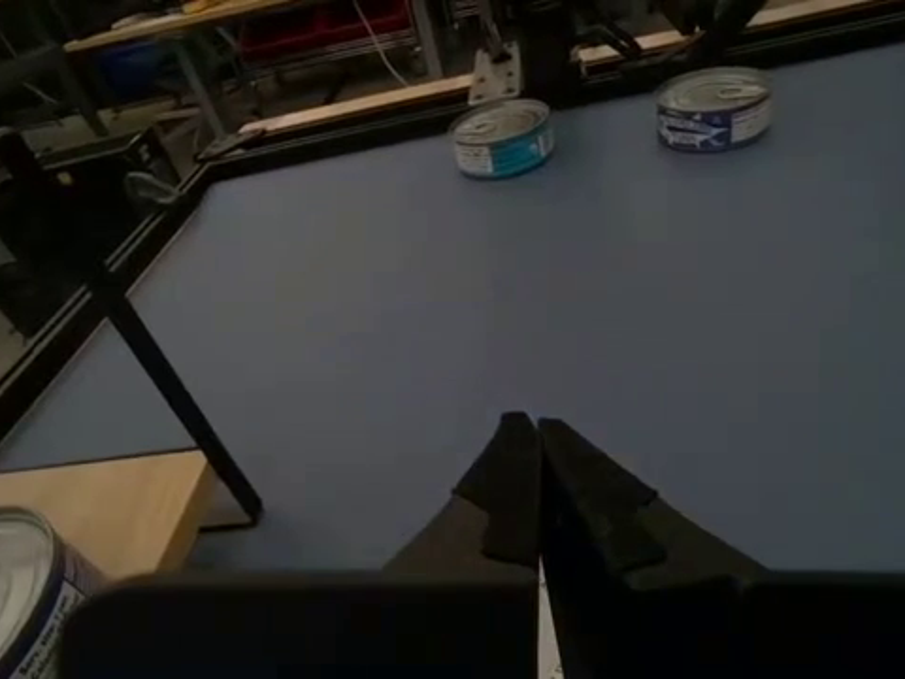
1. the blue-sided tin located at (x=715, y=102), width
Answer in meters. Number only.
0.079
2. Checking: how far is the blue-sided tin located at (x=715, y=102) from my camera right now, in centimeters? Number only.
44.1
